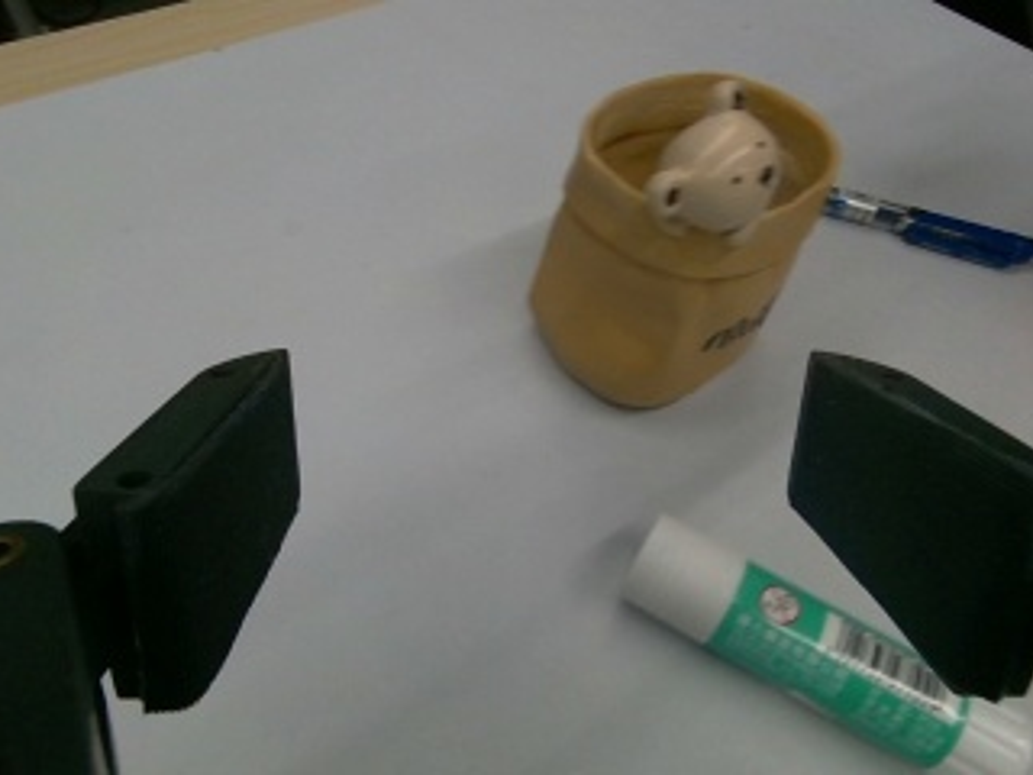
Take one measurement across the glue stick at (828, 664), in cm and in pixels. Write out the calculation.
Actual span ≈ 2.3 cm
Edges: (808, 701), (854, 620)
Span in the image = √((854 - 808)² + (701 - 620)²) = 93 px
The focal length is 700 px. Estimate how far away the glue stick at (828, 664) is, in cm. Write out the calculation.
Depth = focal length · actual span / span in the image = 700 · 2.3 / 93 = 17.3 cm
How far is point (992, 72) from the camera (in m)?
0.379
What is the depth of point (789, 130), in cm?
21.3
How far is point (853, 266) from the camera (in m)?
0.283
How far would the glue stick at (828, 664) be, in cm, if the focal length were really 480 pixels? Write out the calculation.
Depth = focal length · actual span / span in the image = 480 · 2.3 / 93 = 11.9 cm
